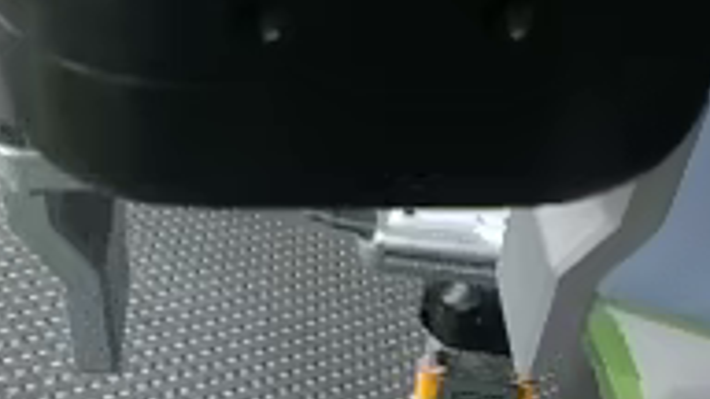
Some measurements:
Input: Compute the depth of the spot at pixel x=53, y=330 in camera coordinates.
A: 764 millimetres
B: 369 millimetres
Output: A
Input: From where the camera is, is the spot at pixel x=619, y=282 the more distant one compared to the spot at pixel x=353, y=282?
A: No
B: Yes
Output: B
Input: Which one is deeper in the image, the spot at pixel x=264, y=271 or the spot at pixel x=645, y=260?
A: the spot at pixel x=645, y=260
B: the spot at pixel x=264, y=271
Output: A
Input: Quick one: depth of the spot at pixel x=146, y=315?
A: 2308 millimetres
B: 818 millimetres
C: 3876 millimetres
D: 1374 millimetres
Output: B
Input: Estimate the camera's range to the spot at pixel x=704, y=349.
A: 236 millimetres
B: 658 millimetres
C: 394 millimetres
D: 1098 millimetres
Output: D
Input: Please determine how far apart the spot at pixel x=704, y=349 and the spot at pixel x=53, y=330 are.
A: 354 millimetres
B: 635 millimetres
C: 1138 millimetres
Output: B
